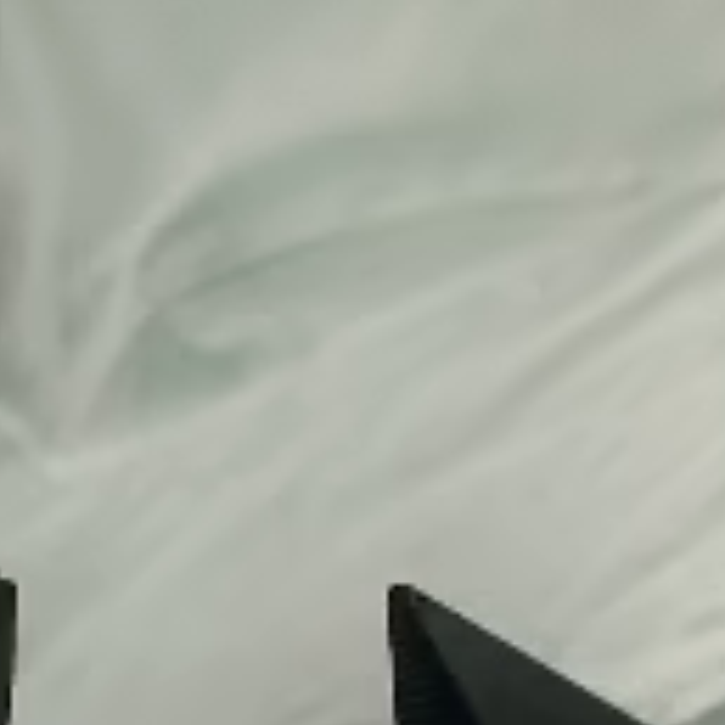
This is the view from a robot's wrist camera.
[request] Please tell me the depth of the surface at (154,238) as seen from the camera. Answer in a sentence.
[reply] The surface at (154,238) sits 20.8 centimeters from the camera.
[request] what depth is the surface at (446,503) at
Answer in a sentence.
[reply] Measured from the camera, the surface at (446,503) is 30.4 centimeters away.
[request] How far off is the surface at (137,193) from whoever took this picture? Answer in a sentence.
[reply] The camera is separated from the surface at (137,193) by 20.1 centimeters.
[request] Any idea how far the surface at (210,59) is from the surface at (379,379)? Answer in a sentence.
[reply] The surface at (210,59) and the surface at (379,379) are 8.6 centimeters apart.
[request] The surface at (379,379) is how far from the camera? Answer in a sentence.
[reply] The surface at (379,379) is at a depth of 26.3 centimeters.
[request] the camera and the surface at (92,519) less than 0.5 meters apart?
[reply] yep
